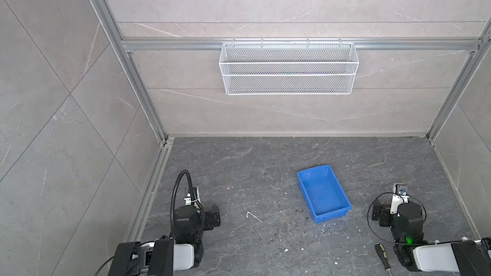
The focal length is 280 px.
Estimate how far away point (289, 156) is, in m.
1.167
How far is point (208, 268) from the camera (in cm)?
87.7
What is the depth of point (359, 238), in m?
0.935
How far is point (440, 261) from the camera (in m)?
0.599
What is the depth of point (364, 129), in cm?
126.0
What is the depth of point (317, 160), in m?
1.153
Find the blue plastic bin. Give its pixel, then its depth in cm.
(324, 195), 100.7 cm
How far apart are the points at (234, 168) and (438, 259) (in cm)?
76.1
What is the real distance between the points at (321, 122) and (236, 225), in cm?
56.6
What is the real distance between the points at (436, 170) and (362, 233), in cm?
44.3
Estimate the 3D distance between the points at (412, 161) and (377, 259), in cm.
46.7
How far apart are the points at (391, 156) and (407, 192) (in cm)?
38.1
